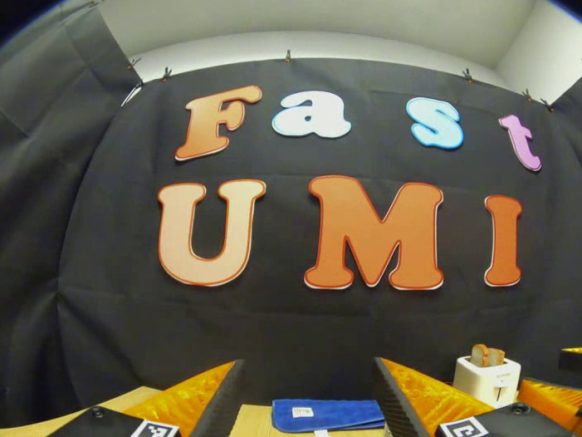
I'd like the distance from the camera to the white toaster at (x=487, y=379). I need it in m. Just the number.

0.321

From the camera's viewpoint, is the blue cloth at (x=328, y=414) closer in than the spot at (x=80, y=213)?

Yes

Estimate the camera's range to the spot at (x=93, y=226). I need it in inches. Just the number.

25.0

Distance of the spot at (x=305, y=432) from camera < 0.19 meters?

No

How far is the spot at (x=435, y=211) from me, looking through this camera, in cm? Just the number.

62.0

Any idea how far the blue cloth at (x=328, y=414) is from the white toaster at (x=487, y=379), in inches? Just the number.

14.8

